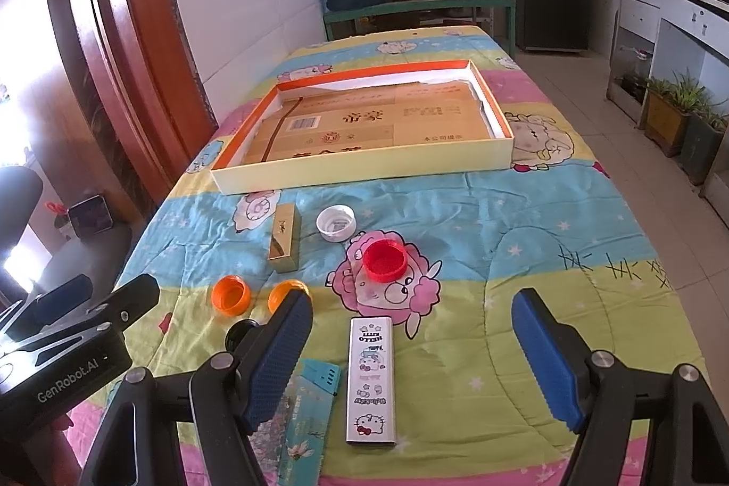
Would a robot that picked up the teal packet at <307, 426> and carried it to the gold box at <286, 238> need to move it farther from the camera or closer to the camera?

farther

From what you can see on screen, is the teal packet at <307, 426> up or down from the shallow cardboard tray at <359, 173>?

down

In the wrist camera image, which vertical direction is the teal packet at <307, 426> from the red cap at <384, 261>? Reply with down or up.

down

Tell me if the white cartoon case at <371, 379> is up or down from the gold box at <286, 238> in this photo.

down

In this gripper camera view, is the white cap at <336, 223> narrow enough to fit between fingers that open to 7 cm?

yes

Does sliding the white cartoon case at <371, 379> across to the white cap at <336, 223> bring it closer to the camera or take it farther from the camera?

farther

